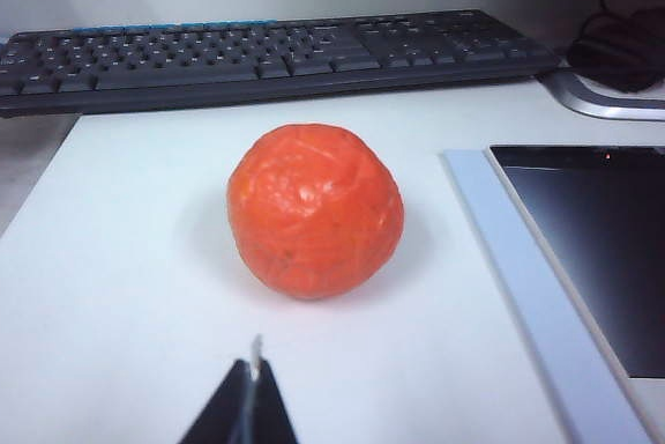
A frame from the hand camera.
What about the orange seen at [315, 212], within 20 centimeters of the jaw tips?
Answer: Yes
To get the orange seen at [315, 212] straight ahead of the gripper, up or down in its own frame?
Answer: Down
